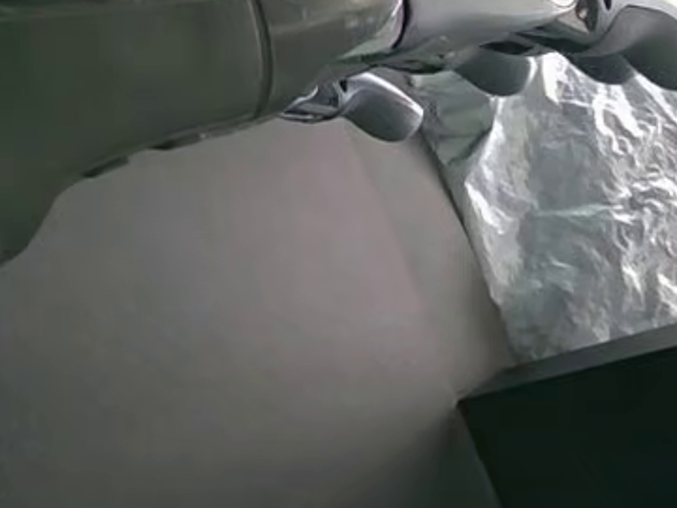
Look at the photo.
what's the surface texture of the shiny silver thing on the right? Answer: crumpled and wrinkled
So how far is pixel (576,428) from pixel (38,349), in centimetres? Answer: approx. 17.3 centimeters
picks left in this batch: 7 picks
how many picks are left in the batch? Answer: There are 7 picks left in the batch.
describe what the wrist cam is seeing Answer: A grey robot hand reaches across the top of the view above a plain greyish surface, with a crinkly silver sheet or bag on the right and a dark, straight-edged object at the lower right.
Find the depth of pixel (640,149). (in centimetres) Answer: approx. 39.6 centimeters
Camera-to-pixel (38,349) range, in centimetres? Answer: approx. 22.0 centimeters
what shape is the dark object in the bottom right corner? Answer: It looks boxy, with straight edges and a sharp corner.
How far does the camera sit from pixel (294,172), in centimetres? Answer: approx. 29.8 centimeters
